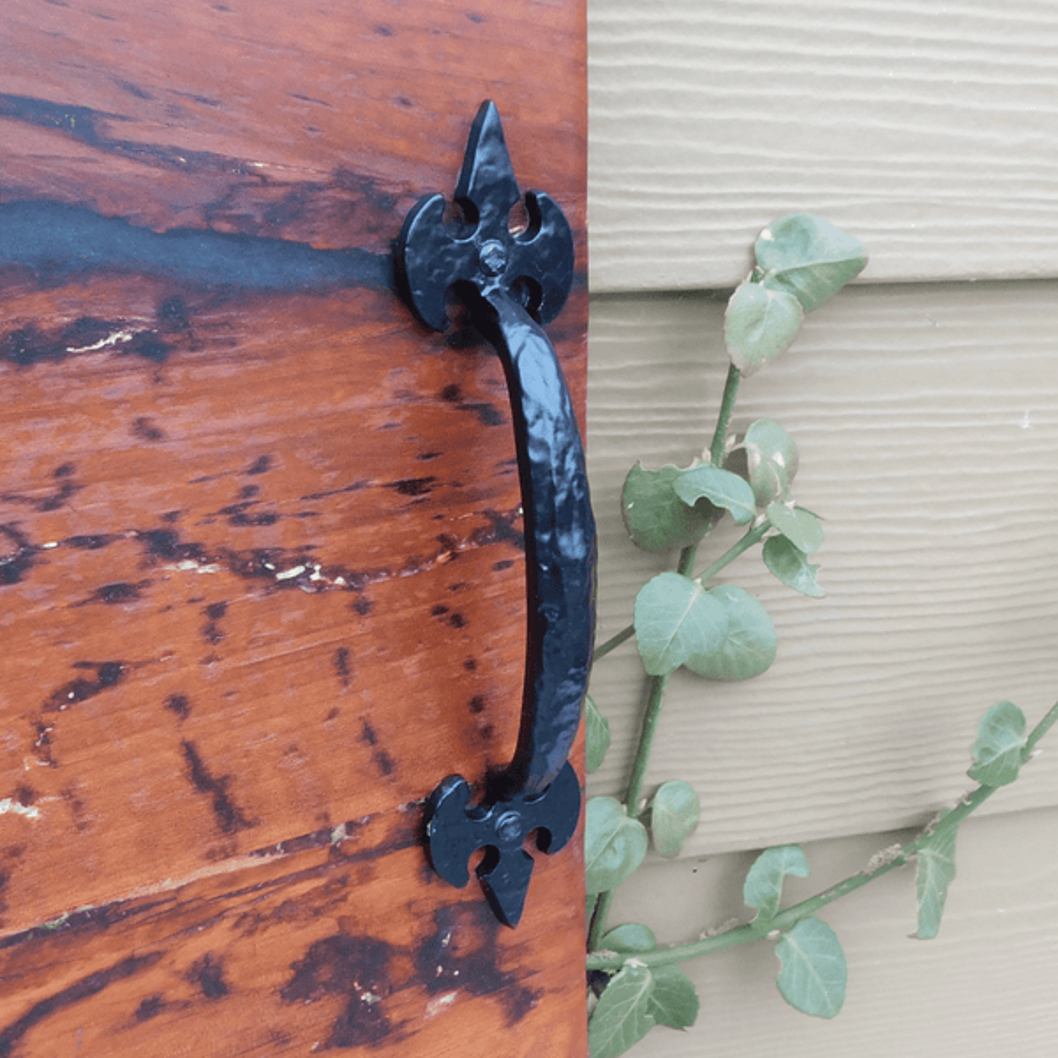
Q1. So how long's the black metal hardware @ (551, 505)?
A1. Approx. 19.4 cm

Q2. Compute the depth of the black metal hardware @ (551, 505) in camera coordinates.
A2. Approx. 30.4 cm

